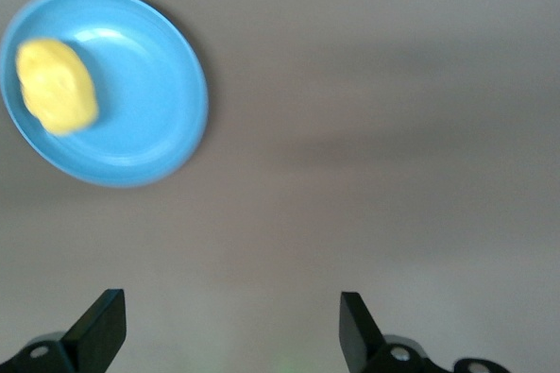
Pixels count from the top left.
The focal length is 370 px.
gripper approach offset of the blue plate seen at <143, 67> (mm) = 226
lateral move to align with the blue plate seen at <143, 67> (mm; count right as positive) = -107
